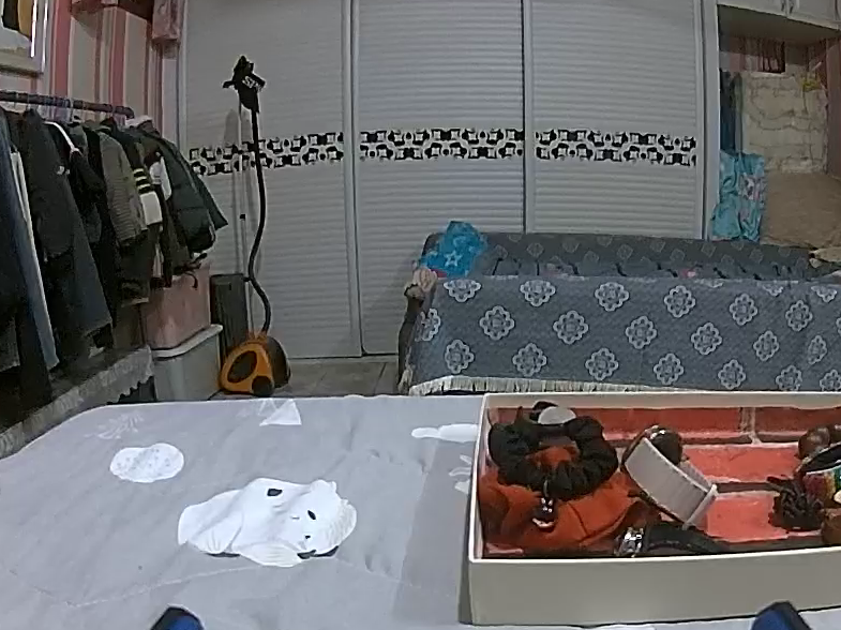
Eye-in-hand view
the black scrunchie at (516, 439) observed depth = 0.352 metres
